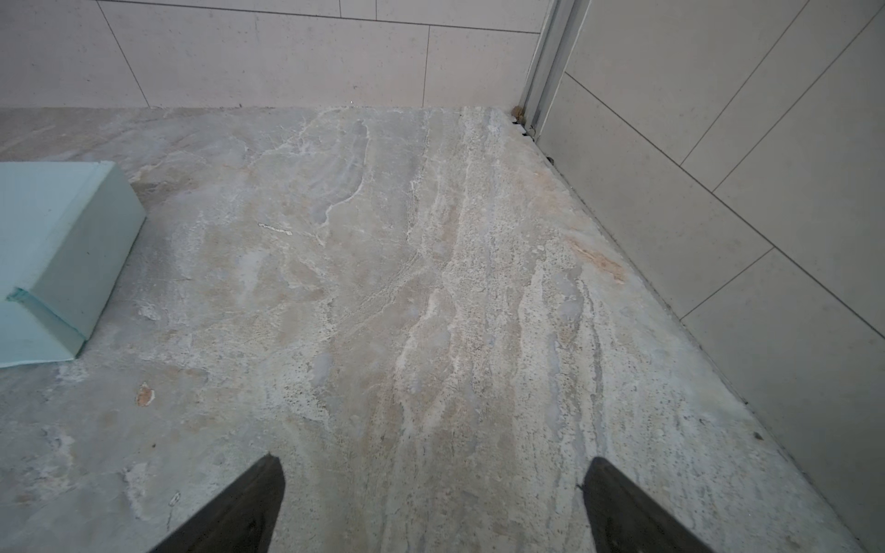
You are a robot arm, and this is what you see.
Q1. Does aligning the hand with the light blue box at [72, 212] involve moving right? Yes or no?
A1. No

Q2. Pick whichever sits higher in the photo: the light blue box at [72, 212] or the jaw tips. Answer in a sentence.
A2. In the photo, the light blue box at [72, 212] appears higher than the jaw tips.

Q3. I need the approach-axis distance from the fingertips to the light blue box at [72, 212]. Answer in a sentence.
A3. The approach-axis offset between the TCP and the light blue box at [72, 212] is 11.1 centimetres.

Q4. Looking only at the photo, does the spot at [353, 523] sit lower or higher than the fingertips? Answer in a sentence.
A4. The spot at [353, 523] is lower in the photo.

